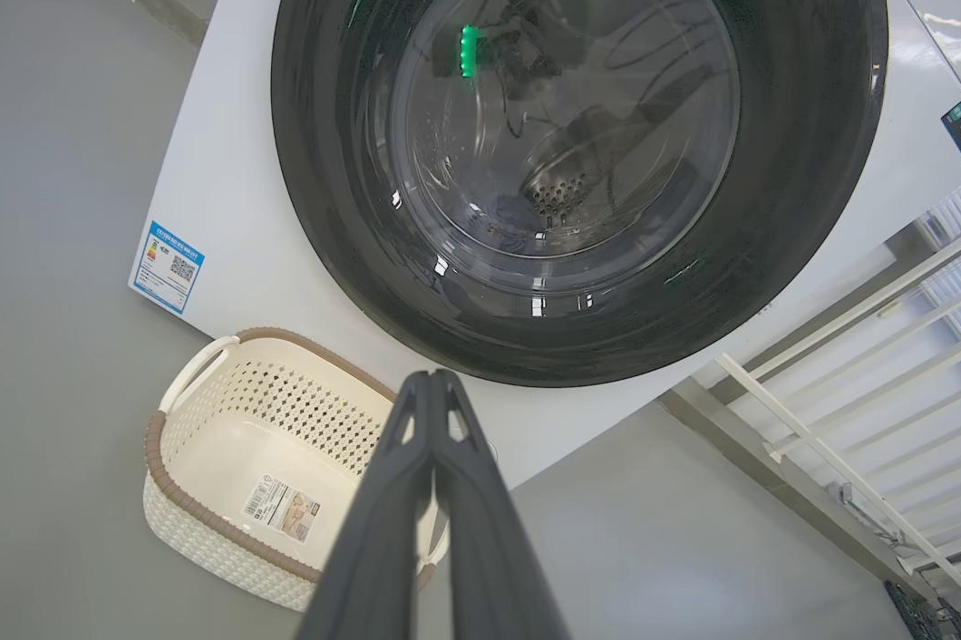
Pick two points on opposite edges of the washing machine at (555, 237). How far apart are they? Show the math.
Real size ≈ 71.4 cm
Endpoints: (141, 237), (888, 237)
Size in the image = 888 - 141 = 747 px
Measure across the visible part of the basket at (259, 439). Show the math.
Real size ≈ 22.7 cm
Endpoints: (205, 569), (303, 337)
Size in the image = sqrt((303 - 205)^2 + (569 - 337)^2) = 252 px
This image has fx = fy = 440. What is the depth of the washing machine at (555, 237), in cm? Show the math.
Distance from the camera = focal length * real size / size in the image = 440 * 71.4 / 747 = 42.1 cm
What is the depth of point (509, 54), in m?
0.360
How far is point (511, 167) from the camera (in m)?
0.410
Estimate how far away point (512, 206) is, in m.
0.427
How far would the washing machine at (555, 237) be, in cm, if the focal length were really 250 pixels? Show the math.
Distance from the camera = focal length * real size / size in the image = 250 * 71.4 / 747 = 23.9 cm
